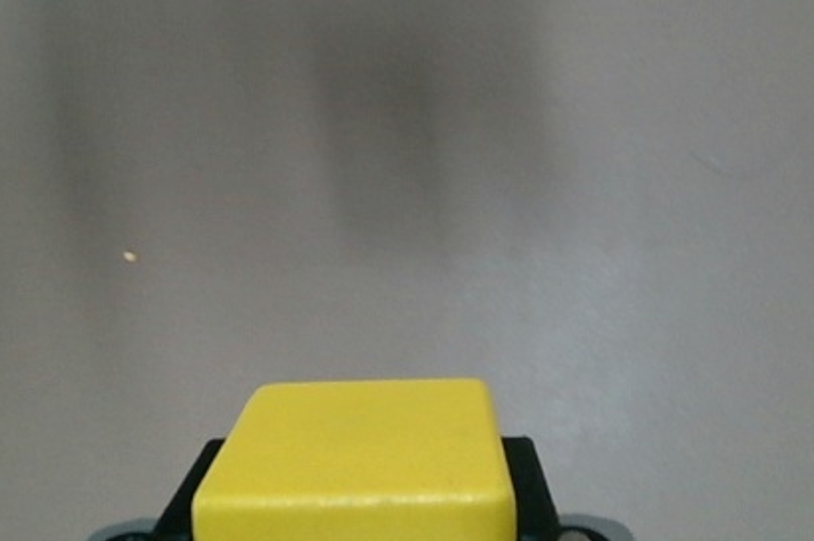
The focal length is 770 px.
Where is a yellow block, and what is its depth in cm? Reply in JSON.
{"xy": [357, 524], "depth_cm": 11.6}
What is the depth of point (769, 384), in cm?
37.1
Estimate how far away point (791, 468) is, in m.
0.372
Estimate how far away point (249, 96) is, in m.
0.389
